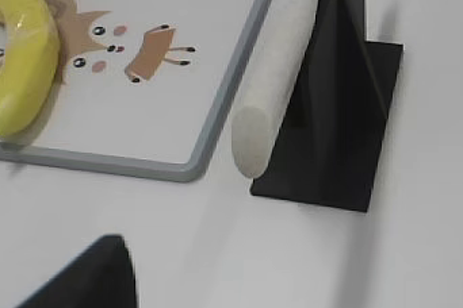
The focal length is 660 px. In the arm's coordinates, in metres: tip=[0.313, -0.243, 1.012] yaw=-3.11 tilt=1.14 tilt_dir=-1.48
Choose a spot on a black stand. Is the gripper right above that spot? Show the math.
Black stand: at (343, 118)
Spot straight below the gripper: below the picture
Gap right in the picture ~ 0.002 m
Gap up in the picture ~ 0.242 m
Picture right, in the arm's axes = (cos(yaw), sin(yaw)) = (cos(-3.11), sin(-3.11)) = (-1.000, -0.032)
Picture up, in the arm's axes = (-sin(yaw), cos(yaw)) = (0.032, -1.000)
Move = gap right * picture right + gap up * picture up = 0.002 * (-1.000, -0.032) + 0.242 * (0.032, -1.000) = (0.006, -0.242) m
Target = tip + move = (0.313, -0.243) + (0.006, -0.242) = (0.319, -0.485) m
Length of the move = sqrt(0.006**2 + (-0.242)**2) = 0.242 m
Lined up (within 0.02 m)? 0.242 >= 0.02, so no
